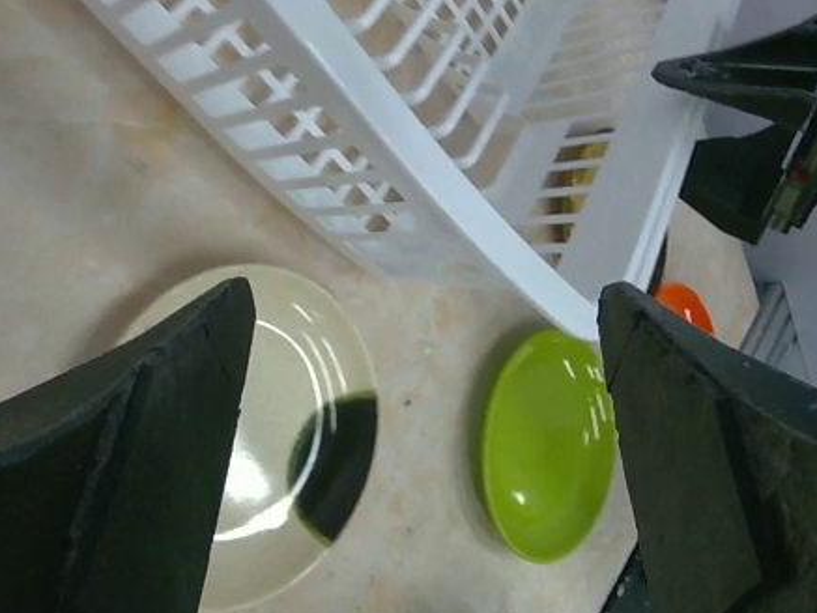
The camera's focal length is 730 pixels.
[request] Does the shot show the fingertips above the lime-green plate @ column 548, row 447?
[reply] yes
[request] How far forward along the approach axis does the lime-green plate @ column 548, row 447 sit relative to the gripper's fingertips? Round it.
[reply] about 12 centimetres
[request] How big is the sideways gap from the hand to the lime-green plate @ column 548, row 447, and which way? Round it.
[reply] 8 centimetres right
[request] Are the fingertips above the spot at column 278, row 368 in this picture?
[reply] yes
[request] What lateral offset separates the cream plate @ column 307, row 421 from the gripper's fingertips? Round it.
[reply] 6 centimetres left
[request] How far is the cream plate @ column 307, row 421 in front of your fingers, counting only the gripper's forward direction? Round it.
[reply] about 7 centimetres
